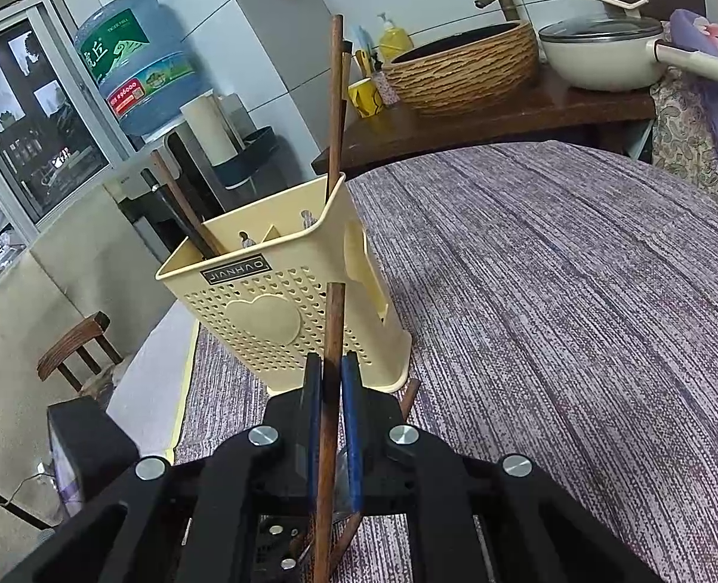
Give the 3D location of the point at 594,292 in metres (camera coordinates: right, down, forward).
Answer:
(0.192, 0.003, 0.254)

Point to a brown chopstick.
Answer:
(331, 349)

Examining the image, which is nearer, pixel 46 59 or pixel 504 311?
pixel 504 311

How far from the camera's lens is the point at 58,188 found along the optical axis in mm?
762

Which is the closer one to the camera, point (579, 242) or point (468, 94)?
point (579, 242)

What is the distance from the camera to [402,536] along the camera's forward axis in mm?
186

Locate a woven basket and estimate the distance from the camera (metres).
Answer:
[465, 63], 0.574 metres

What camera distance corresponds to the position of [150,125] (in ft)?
2.466

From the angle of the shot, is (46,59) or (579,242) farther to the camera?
(46,59)

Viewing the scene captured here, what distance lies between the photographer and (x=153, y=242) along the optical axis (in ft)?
3.195

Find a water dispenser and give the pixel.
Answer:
(137,63)

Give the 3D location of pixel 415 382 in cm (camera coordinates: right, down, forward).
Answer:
(4.3, 6.8, 26.9)

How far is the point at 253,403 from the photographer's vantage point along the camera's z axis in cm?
32.1

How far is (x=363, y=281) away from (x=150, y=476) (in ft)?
0.610

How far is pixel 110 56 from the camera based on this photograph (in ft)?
1.926

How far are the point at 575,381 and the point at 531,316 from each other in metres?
0.070

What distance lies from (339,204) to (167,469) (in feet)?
0.568

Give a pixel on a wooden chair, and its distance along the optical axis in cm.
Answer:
[74,349], 67.8 cm

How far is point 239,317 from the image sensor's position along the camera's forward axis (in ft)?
0.798

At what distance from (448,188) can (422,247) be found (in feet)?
0.432

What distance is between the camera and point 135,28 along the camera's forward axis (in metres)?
0.582
